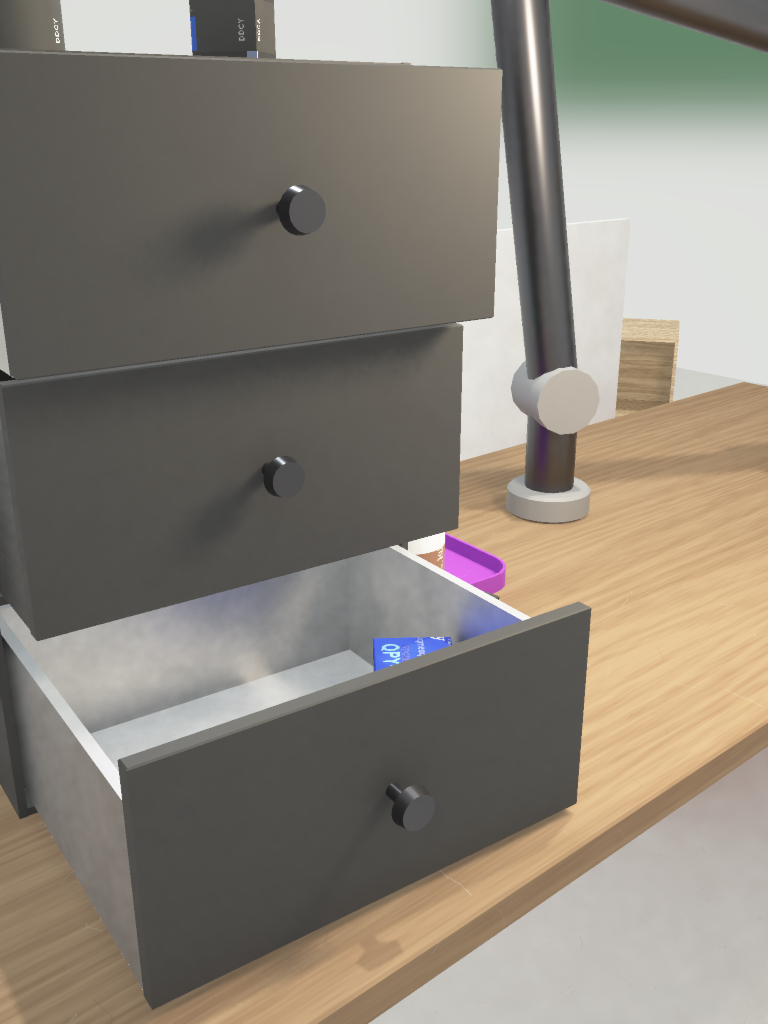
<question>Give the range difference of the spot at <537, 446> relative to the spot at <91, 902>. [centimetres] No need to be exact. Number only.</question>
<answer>63</answer>
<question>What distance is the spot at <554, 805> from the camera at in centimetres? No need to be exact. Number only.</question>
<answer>73</answer>
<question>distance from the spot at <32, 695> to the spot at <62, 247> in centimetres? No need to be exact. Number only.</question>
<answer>30</answer>
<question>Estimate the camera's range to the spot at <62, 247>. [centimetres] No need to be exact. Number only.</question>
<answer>53</answer>
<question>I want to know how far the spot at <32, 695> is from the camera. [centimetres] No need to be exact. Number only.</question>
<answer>67</answer>
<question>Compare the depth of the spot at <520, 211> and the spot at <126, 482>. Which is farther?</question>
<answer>spot at <520, 211></answer>
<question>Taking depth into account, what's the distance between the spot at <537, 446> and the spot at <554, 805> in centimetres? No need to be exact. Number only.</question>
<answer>63</answer>
